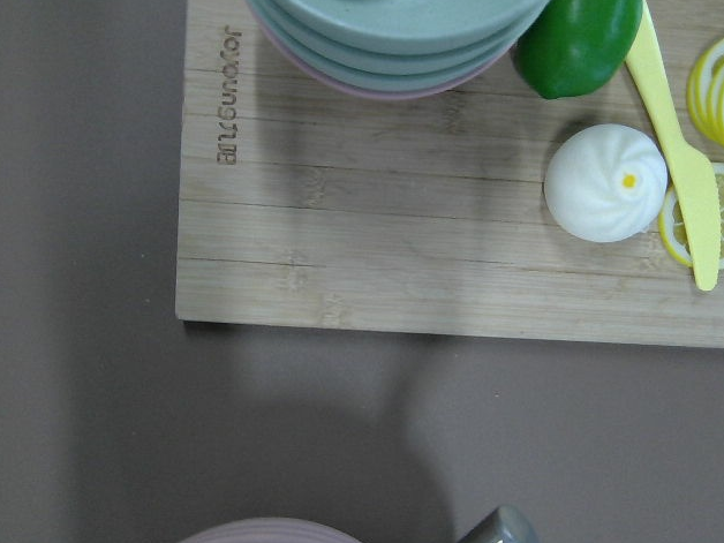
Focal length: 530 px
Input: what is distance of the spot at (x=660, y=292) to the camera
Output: Looks like 29.7 centimeters.
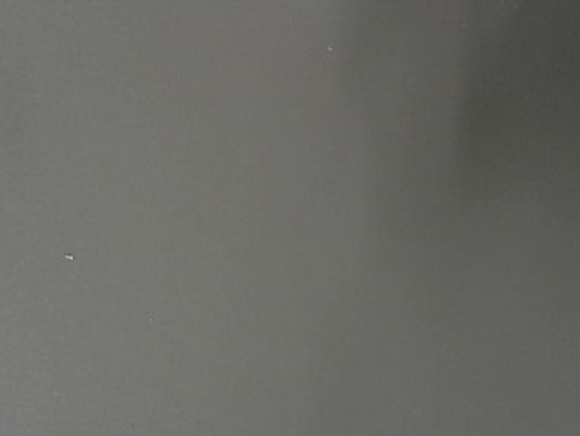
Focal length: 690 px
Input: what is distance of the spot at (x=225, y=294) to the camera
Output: Looks like 32.2 centimeters.
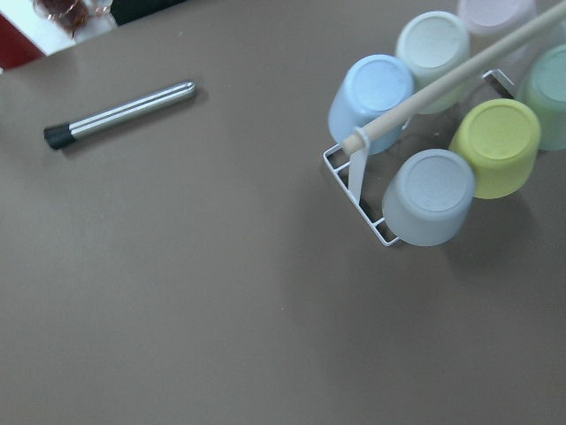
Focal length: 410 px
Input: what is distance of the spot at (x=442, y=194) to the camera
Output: Looks like 30.7 centimeters.
